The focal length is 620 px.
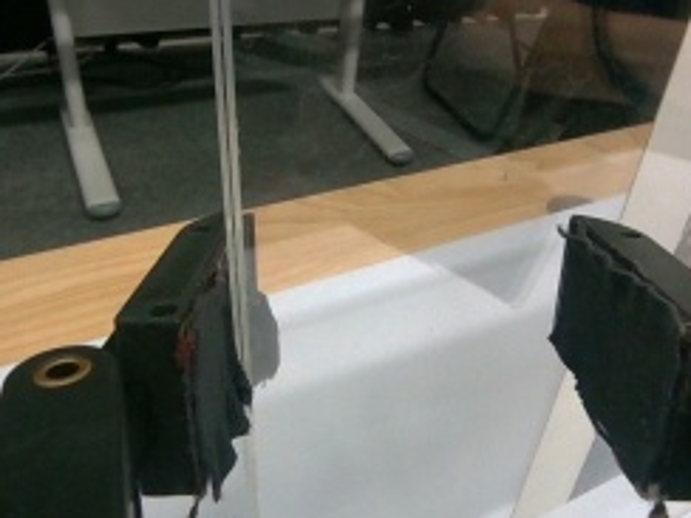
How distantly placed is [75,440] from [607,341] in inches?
2.77

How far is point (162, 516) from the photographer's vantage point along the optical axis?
21.4 cm

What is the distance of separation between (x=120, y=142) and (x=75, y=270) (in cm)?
134.6

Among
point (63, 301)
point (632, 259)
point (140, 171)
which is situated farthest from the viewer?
point (140, 171)

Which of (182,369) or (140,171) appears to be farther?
(140,171)

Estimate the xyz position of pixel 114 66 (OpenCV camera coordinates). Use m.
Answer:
(-0.681, -0.569, 1.799)

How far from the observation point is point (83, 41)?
1.863m

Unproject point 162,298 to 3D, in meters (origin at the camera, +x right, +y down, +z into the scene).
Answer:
(-0.022, 0.005, 0.076)

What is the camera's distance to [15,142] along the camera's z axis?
4.981 ft

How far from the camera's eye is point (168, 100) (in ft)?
5.818

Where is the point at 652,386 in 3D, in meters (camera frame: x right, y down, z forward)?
(0.039, 0.016, 0.078)

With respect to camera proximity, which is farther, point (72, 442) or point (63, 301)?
point (63, 301)

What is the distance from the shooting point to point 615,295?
86mm

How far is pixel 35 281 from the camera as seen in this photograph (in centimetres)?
31.9

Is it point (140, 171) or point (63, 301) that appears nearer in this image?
point (63, 301)

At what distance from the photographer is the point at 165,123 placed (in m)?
1.668

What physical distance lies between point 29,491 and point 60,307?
0.920 feet

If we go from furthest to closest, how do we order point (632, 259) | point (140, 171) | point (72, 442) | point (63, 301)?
point (140, 171)
point (63, 301)
point (632, 259)
point (72, 442)

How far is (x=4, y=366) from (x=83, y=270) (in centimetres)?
8.4

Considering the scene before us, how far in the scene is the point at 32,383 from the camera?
6.5 cm

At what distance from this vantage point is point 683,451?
0.076m

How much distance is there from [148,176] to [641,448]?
1.493m

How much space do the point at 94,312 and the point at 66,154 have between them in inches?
53.26
